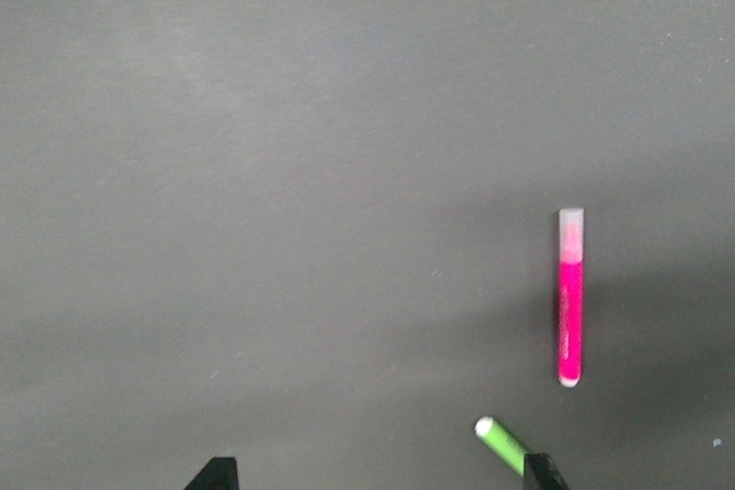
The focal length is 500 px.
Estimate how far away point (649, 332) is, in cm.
36.8
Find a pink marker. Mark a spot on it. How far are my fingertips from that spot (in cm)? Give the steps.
Where the fingertips would meet: at (383, 488), depth ≈ 16.4 cm
Pink marker: at (571, 218), depth ≈ 33.4 cm
Forward = object depth - fingertip depth = 33.4 - 16.4 = 17.0 cm
Right of the fingertips ≈ 11.6 cm
Down from the fingertips ≈ -11.7 cm
Straight-line distance = sqrt(forward^2 + right^2 + down^2) = sqrt(17.0^2 + 11.6^2 + (-11.7)^2) = 23.7 cm
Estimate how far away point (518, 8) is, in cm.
29.6
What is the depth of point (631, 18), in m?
0.297
